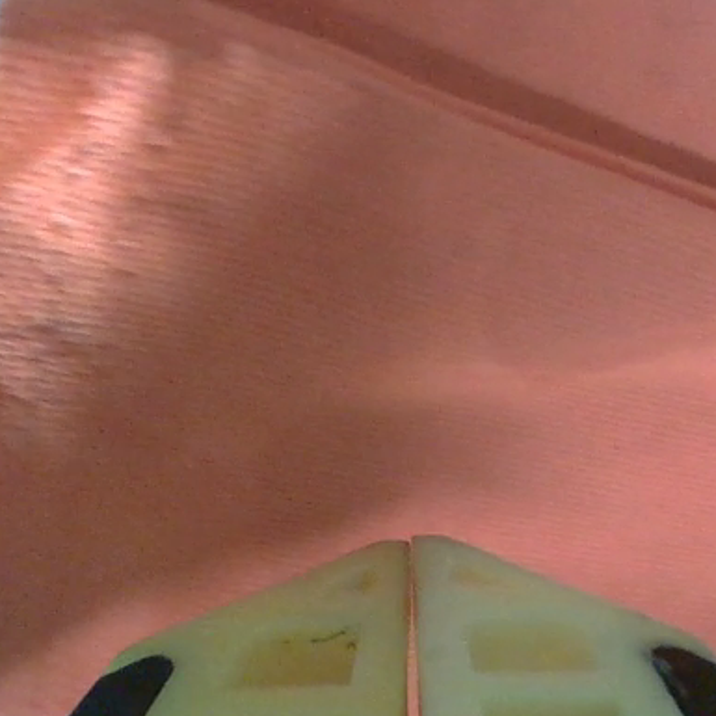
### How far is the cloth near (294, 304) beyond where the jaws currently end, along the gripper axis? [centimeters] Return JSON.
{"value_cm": 1.6}

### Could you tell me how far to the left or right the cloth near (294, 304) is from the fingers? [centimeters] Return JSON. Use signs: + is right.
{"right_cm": -1.5}

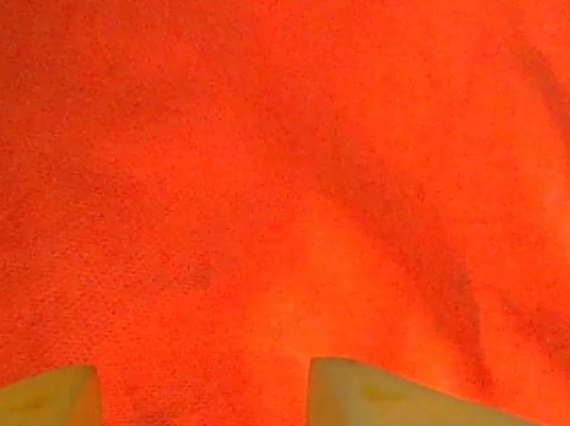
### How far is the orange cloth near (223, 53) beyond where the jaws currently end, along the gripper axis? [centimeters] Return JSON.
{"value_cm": 12.6}

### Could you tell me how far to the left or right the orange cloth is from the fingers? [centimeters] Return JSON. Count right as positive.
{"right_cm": 0.7}

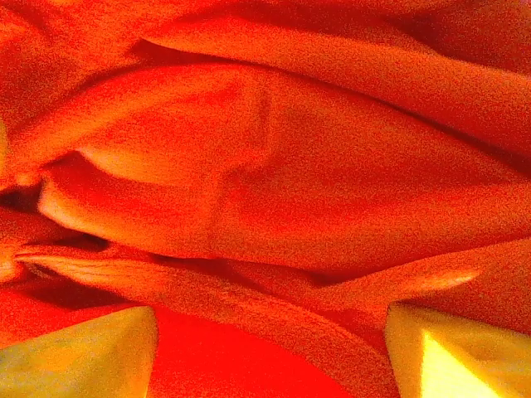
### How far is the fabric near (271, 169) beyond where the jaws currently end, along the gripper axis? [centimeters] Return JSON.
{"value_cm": 2.1}

